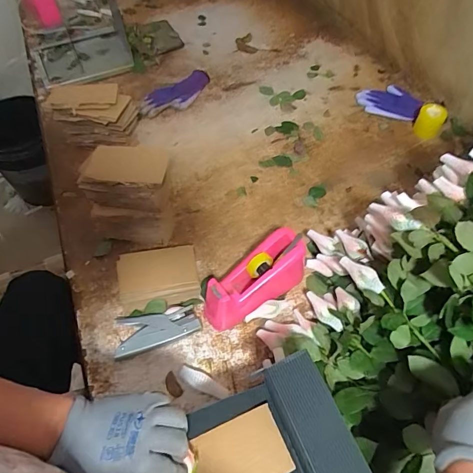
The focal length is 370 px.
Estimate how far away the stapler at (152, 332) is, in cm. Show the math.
Edges: (122, 341), (201, 328)
True span ≈ 14.2 cm
Span in the image = √((201 − 122)² + (341 − 328)²) = 80 px
Depth = focal length × true span ÷ span in the image = 370 × 14.2 ÷ 80 = 65.7 cm
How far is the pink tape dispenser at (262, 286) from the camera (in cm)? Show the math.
Edges: (206, 318), (305, 243)
True span ≈ 22.2 cm
Span in the image = √((305 − 206)² + (318 − 243)²) = 124 px
Depth = focal length × true span ÷ span in the image = 370 × 22.2 ÷ 124 = 66.2 cm
